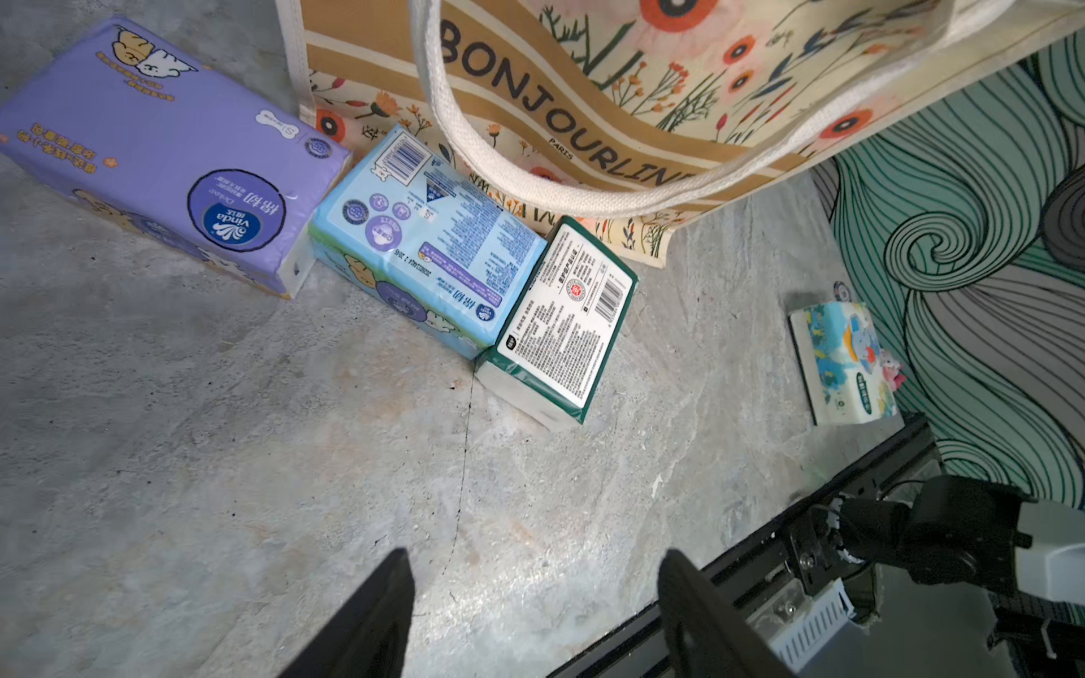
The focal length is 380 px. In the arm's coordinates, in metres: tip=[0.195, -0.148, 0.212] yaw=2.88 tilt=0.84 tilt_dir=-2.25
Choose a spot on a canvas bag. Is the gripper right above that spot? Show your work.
Canvas bag: at (619, 114)
Spot straight below the gripper: (418, 498)
Error right in the image ≈ 0.079 m
Error up in the image ≈ 0.211 m
Image right, in the arm's axes = (cos(yaw), sin(yaw)) = (cos(2.88), sin(2.88)) = (-0.966, 0.259)
Image up, in the arm's axes = (-sin(yaw), cos(yaw)) = (-0.259, -0.966)
Move = error right × image right + error up × image up = 0.079 × (-0.966, 0.259) + 0.211 × (-0.259, -0.966) = (-0.131, -0.183) m
Goal = tip + move = (0.195, -0.148) + (-0.131, -0.183) = (0.064, -0.331) m
Length of the move = √((-0.131)² + (-0.183)²) = 0.225 m
Lined up (within 0.02 m)? 0.225 ≥ 0.02, so no
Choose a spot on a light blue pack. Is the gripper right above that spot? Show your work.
Light blue pack: at (412, 234)
Spot straight below the gripper: (418, 498)
Error right in the image ≈ -0.025 m
Error up in the image ≈ 0.162 m
Image right, in the arm's axes = (cos(yaw), sin(yaw)) = (cos(2.88), sin(2.88)) = (-0.966, 0.259)
Image up, in the arm's axes = (-sin(yaw), cos(yaw)) = (-0.259, -0.966)
Move = error right × image right + error up × image up = -0.025 × (-0.966, 0.259) + 0.162 × (-0.259, -0.966) = (-0.018, -0.163) m
Goal = tip + move = (0.195, -0.148) + (-0.018, -0.163) = (0.177, -0.311) m
Length of the move = √((-0.018)² + (-0.163)²) = 0.164 m
Lined up (within 0.02 m)? 0.164 ≥ 0.02, so no
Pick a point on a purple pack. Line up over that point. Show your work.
Purple pack: at (137, 130)
Spot straight below the gripper: (418, 498)
Error right in the image ≈ -0.172 m
Error up in the image ≈ 0.187 m
Image right, in the arm's axes = (cos(yaw), sin(yaw)) = (cos(2.88), sin(2.88)) = (-0.966, 0.259)
Image up, in the arm's axes = (-sin(yaw), cos(yaw)) = (-0.259, -0.966)
Move = error right × image right + error up × image up = -0.172 × (-0.966, 0.259) + 0.187 × (-0.259, -0.966) = (0.118, -0.225) m
Goal = tip + move = (0.195, -0.148) + (0.118, -0.225) = (0.313, -0.373) m
Length of the move = √(0.118² + (-0.225)²) = 0.254 m
Lined up to begin with (within 0.02 m)? 0.254 ≥ 0.02, so no
